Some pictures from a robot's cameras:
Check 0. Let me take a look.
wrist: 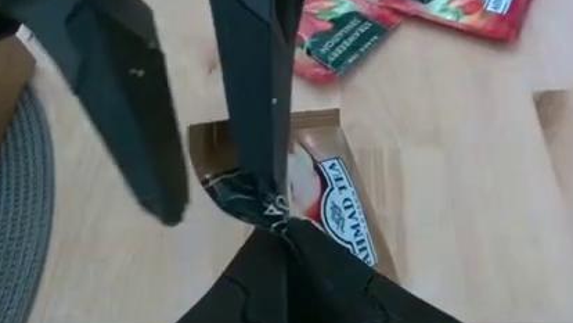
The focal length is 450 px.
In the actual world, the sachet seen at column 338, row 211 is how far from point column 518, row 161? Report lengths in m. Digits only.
0.139
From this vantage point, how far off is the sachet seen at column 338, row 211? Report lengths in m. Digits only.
0.117
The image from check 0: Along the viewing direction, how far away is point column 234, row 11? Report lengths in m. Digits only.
0.087
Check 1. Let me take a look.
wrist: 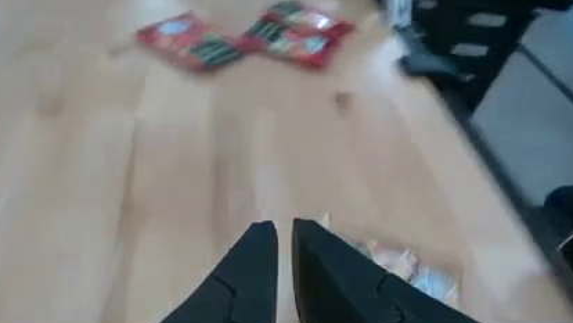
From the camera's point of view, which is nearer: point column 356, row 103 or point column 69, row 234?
point column 69, row 234
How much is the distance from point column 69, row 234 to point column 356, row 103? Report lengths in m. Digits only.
0.222
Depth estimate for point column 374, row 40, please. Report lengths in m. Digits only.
0.432
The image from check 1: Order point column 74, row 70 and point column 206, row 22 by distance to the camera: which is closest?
point column 74, row 70
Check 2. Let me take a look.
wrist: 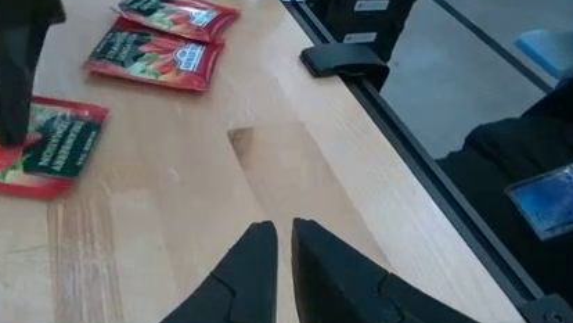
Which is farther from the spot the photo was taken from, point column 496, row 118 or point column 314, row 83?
point column 496, row 118
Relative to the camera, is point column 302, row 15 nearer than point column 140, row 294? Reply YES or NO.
NO
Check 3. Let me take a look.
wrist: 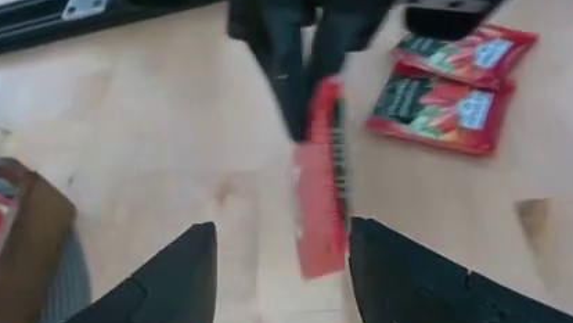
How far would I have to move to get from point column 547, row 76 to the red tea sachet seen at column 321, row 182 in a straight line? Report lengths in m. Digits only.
0.205
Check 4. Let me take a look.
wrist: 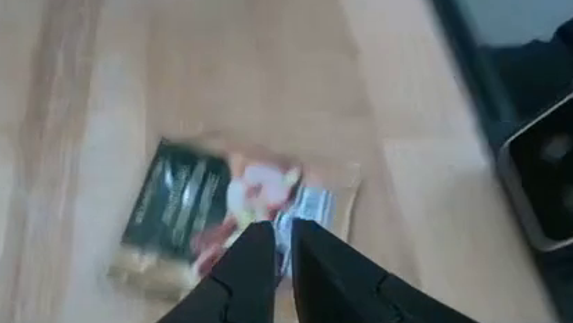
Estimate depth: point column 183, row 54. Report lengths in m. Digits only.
0.187
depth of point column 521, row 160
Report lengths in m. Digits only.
0.170
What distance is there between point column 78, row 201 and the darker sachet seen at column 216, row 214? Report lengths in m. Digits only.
0.048
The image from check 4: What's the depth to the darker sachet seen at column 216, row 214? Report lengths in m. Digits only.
0.156
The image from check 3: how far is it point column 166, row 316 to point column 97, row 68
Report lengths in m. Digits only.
0.402
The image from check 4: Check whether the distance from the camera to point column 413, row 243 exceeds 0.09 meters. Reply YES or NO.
YES
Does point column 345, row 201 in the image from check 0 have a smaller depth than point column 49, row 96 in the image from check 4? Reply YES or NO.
YES
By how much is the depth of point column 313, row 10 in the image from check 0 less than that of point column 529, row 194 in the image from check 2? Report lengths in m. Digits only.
0.299
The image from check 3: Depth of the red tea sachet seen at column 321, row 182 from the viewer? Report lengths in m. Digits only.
0.173
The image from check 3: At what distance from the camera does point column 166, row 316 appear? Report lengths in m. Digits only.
0.061
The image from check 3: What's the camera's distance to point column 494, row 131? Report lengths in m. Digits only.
0.276
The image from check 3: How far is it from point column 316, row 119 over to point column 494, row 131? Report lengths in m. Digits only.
0.144
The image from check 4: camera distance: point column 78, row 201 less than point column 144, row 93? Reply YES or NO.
YES
